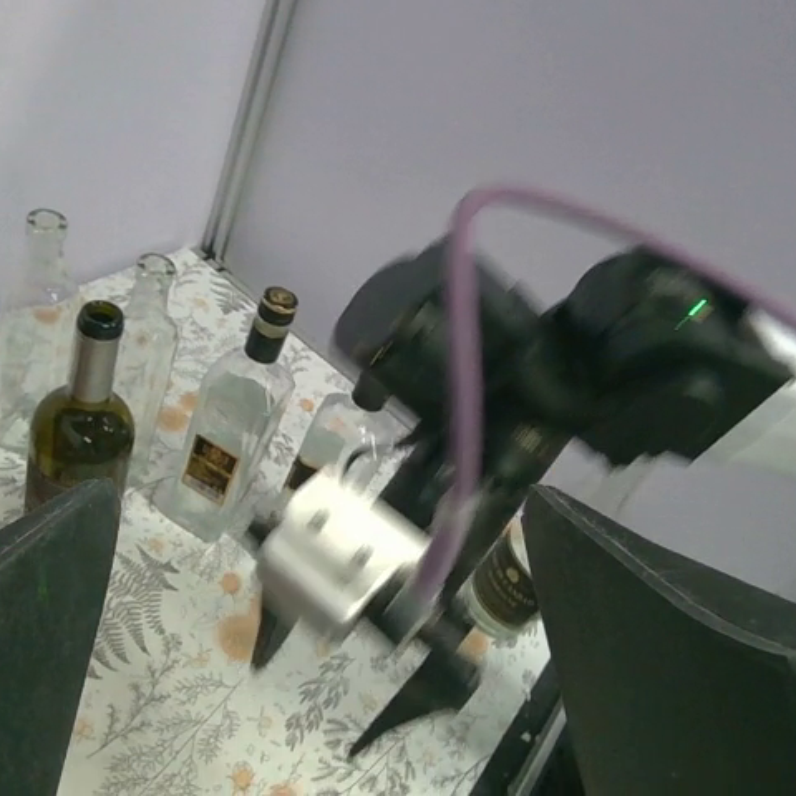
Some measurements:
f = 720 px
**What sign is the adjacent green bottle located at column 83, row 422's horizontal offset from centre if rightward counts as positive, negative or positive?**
negative

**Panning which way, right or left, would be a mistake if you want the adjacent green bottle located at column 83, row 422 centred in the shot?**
right

